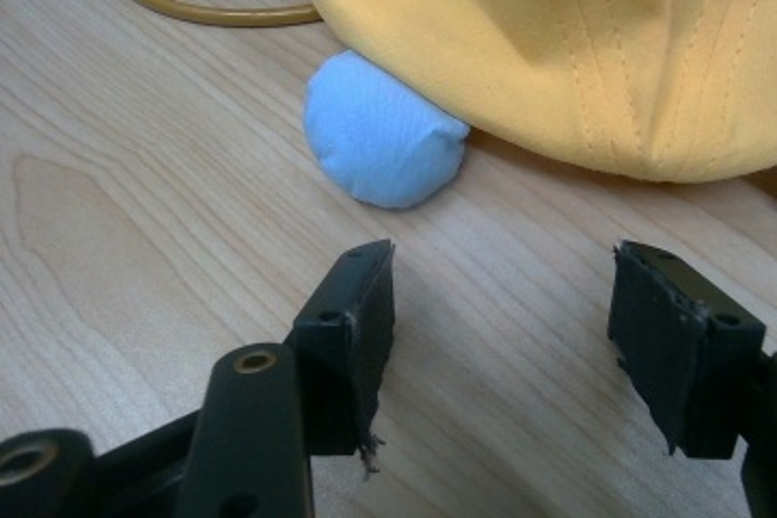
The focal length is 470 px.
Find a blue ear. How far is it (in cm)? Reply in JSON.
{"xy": [385, 139], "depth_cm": 11.3}
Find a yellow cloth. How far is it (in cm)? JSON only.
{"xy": [678, 91], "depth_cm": 10.6}
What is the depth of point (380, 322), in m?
0.084
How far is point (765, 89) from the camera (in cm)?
10.3
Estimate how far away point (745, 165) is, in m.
0.109
